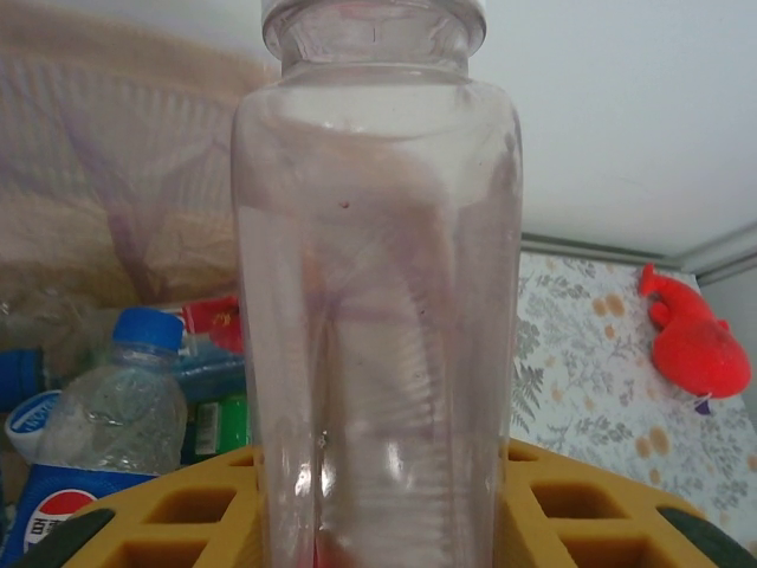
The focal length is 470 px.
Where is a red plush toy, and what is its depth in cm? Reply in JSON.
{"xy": [698, 354], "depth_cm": 64.9}
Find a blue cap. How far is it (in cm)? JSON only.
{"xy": [146, 326], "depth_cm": 22.3}
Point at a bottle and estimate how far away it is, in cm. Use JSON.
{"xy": [376, 170], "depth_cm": 6.1}
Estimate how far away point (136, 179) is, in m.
0.218
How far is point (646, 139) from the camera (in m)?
0.537
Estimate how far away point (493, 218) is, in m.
0.065
